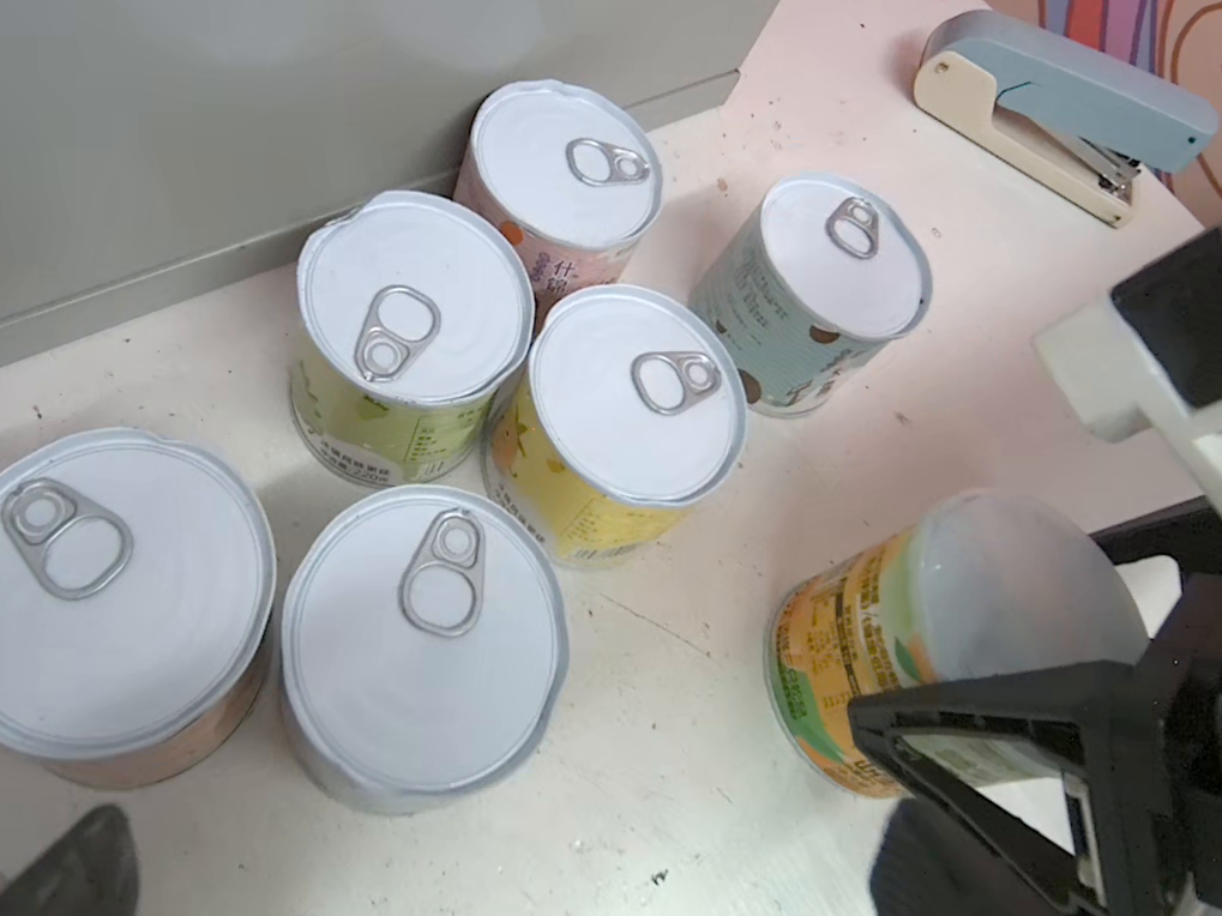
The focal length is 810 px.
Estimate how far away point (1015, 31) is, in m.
0.448
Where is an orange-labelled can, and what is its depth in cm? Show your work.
Position in the image: (955, 610)
Opposite edges: (782, 726), (1097, 547)
Apparent size = √((1097 − 782)² + (726 − 547)²) = 362 px
True size ≈ 11.0 cm
Distance = focal length × true size ÷ apparent size = 810 × 11.0 ÷ 362 = 24.6 cm
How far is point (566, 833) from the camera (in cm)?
25.1
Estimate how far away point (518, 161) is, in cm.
28.9
